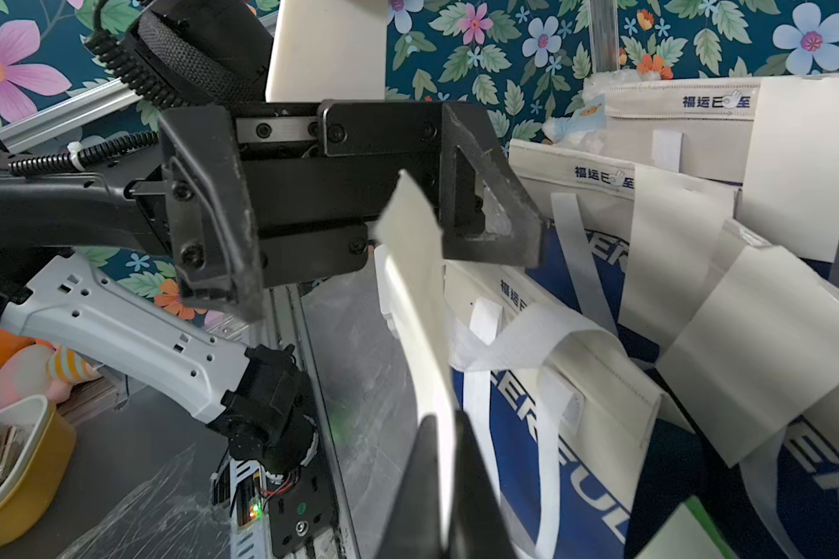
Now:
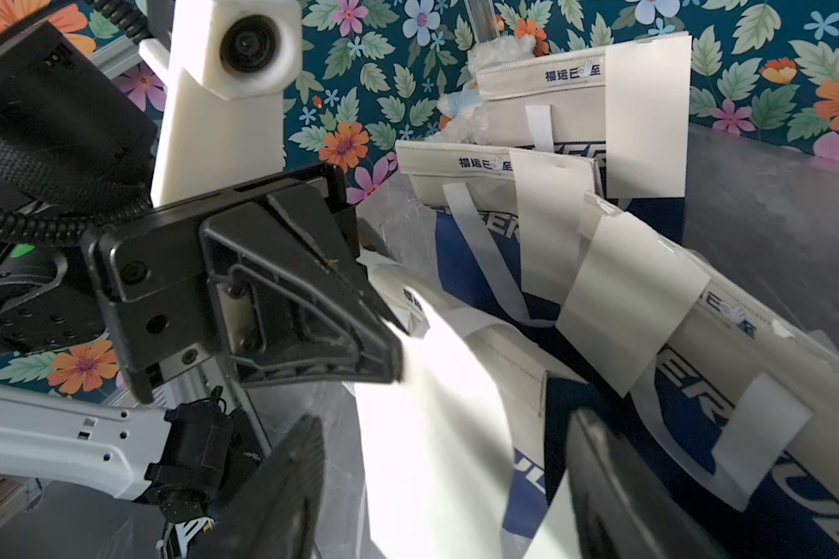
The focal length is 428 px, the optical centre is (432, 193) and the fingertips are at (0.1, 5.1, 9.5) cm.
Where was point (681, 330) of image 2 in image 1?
[831, 399]
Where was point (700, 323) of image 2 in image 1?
out of view
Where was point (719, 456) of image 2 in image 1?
out of view
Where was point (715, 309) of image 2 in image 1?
out of view
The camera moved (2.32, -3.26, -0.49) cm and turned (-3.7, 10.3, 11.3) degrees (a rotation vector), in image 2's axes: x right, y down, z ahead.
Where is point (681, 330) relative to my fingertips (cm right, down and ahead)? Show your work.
Same point in image 1: (831, 399)
Lens distortion: small
With the camera's turn undone = (831, 399) rotated by (3.7, -10.3, -11.3) degrees = (724, 279)
Disparity in y = 279 − 330 = -51 px
Pixels from centre = 279 − 193 = 86 px
Depth = (focal length × move down − pixels from centre × move ahead) ÷ disparity = (428 × (-3.26) − 86 × (-0.49)) ÷ (-51) = (-1395.28 − (-42.14)) ÷ (-51) = -1353.14 ÷ (-51) = 26.5 cm
Right of the camera ≈ 15.4 cm
Down from the camera ≈ 7.9 cm
Offset = (right, down, depth) − fingertips = (15.4, 7.9, 26.5) − (0.1, 5.1, 9.5) = (15.3, 2.8, 17.0) cm
Would the fingertips close on that exact spot? no
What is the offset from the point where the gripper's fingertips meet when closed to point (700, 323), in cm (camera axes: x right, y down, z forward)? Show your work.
Same point in image 1: out of view, so can't triangulate
Estimated depth ≈ 25.4 cm
Right of the camera ≈ 15.8 cm
Down from the camera ≈ 7.3 cm
Offset = (right, down, depth) − fingertips = (15.8, 7.3, 25.4) − (0.1, 5.1, 9.5) = (15.7, 2.2, 15.9) cm
Would the fingertips close on that exact spot? no
